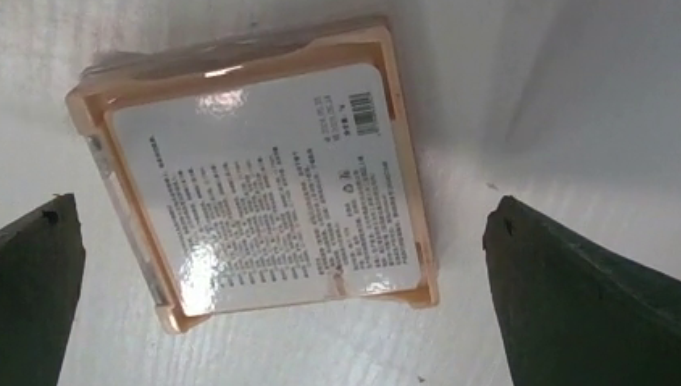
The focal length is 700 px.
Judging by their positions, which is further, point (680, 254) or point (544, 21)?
point (680, 254)

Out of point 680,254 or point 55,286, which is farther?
point 680,254

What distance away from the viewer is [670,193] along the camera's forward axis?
161 mm

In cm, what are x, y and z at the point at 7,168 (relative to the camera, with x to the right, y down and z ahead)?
(-8.2, -0.6, 16.5)

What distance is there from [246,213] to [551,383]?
2.88 inches

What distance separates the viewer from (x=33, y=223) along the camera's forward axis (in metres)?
0.122

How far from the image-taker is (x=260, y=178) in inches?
6.03

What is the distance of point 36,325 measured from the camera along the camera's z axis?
0.118 metres

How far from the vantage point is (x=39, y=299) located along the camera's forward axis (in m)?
0.120

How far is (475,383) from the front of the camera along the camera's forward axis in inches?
7.76

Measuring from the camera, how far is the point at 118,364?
200 mm

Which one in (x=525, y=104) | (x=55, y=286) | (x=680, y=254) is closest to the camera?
(x=55, y=286)

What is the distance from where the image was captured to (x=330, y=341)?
0.626 ft

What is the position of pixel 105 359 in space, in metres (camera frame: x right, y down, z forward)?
(-0.067, 0.047, 0.199)

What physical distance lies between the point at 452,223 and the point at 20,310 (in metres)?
0.097

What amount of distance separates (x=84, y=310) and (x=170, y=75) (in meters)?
0.081

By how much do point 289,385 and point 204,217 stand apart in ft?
0.217

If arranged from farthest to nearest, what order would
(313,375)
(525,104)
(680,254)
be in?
(313,375), (680,254), (525,104)

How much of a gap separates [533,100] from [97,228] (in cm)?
10.9

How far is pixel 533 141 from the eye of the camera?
0.510 ft

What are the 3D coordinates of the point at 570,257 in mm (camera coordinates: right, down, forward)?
(35, 10, 111)

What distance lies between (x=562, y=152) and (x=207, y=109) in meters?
0.078
